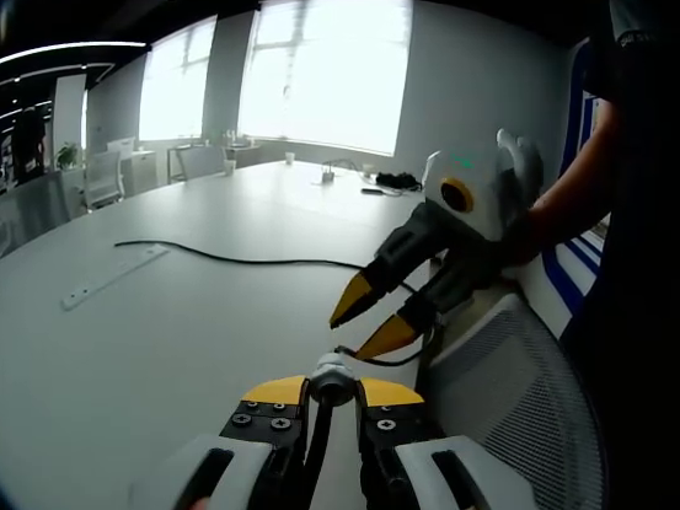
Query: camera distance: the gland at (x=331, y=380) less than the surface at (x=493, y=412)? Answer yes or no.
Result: Yes.
